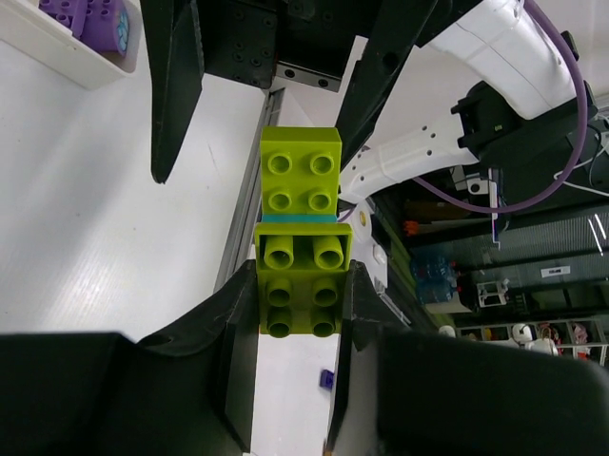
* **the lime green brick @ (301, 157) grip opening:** 26 mm
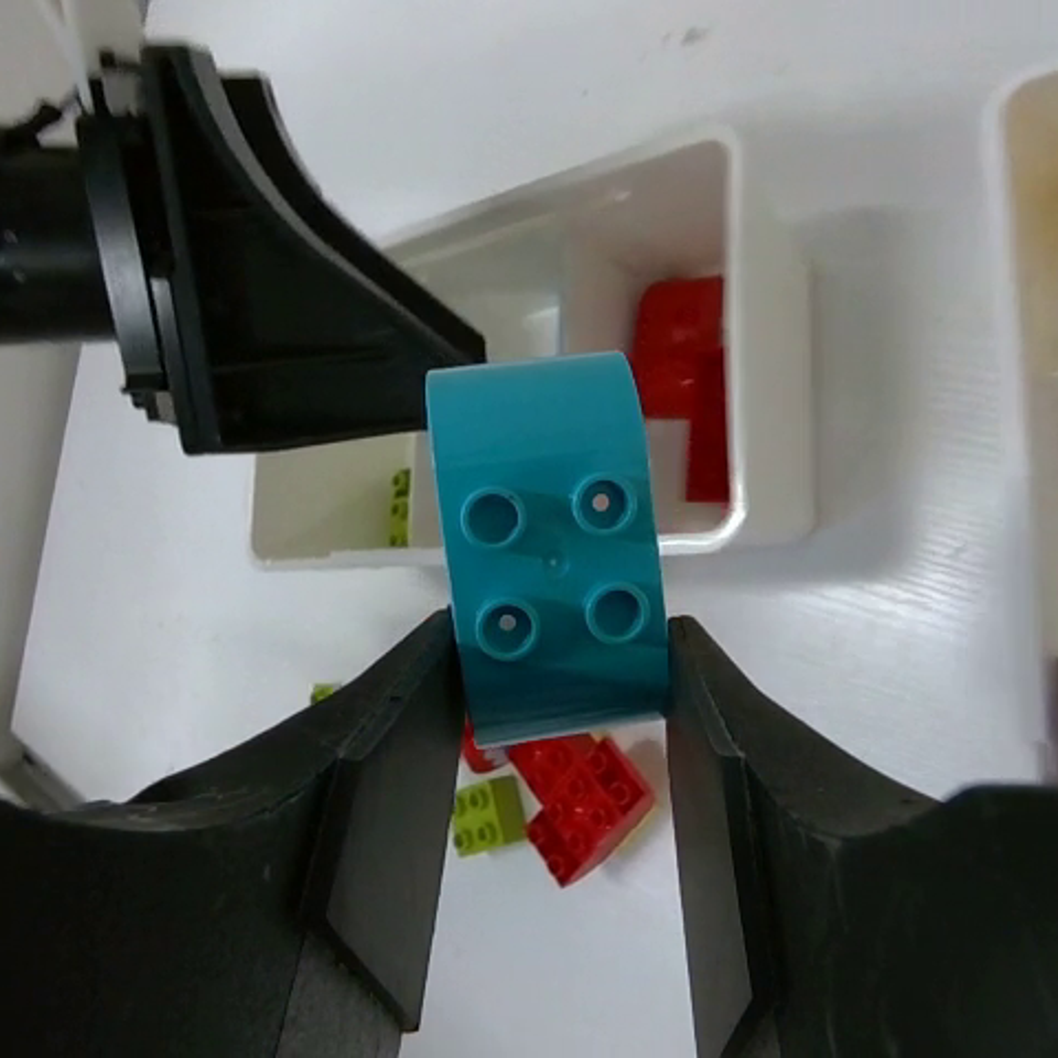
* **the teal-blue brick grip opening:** 30 mm
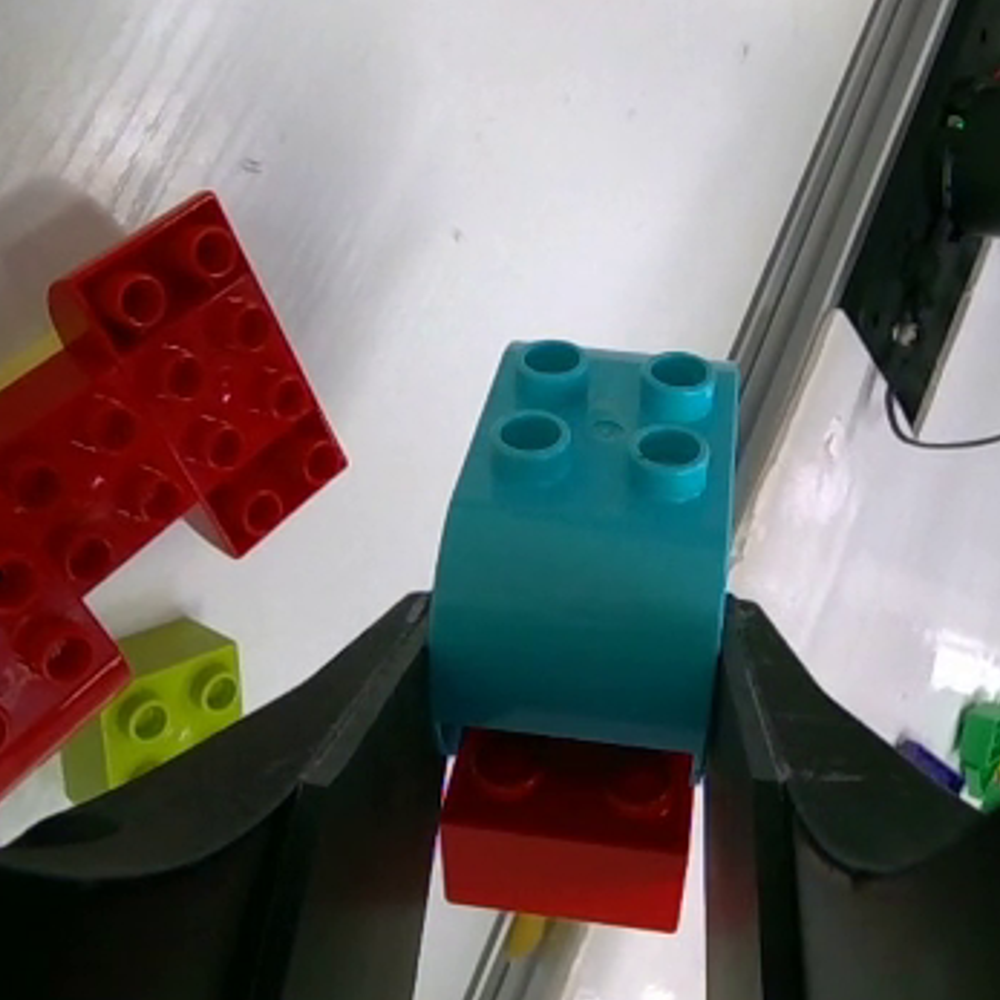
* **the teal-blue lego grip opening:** 31 mm
